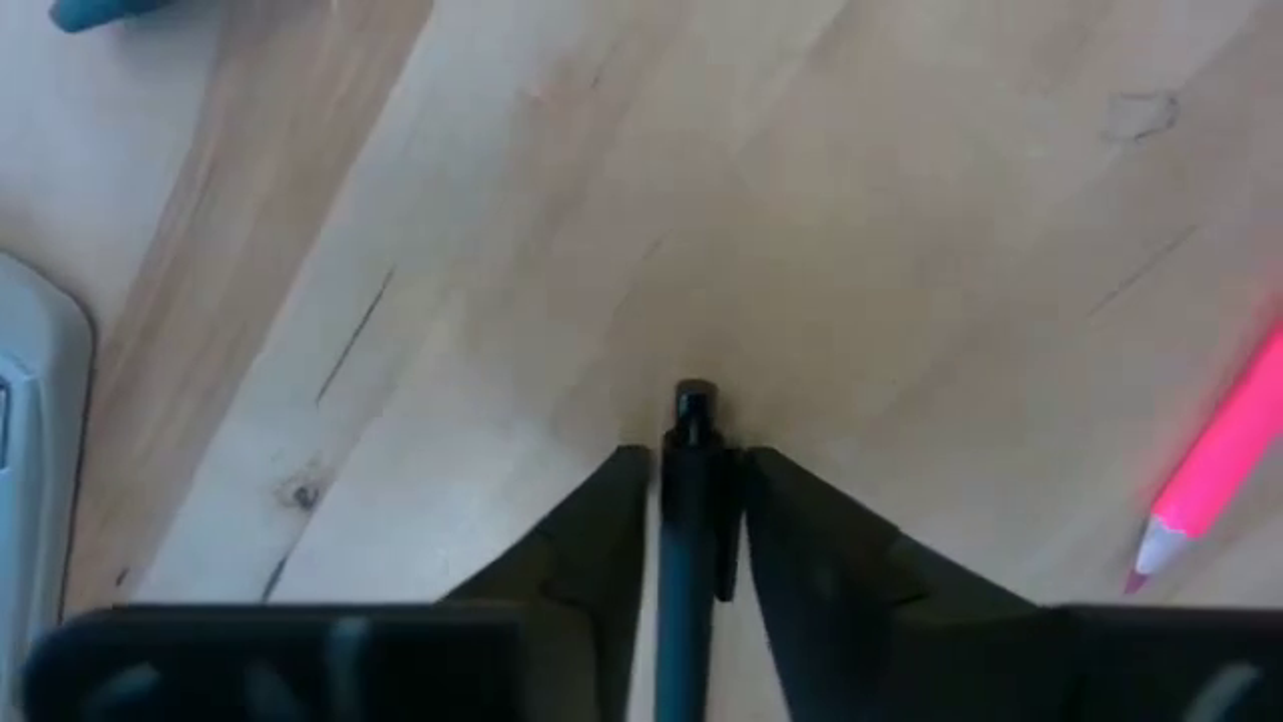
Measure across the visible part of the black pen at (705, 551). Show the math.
Physical size ≈ 1.4 cm
Edge pixels: (660, 550), (737, 552)
Size in the image = √((737 - 660)² + (552 - 550)²) = 77 px
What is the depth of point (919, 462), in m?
0.12
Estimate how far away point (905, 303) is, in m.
0.10
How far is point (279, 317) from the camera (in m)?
0.11
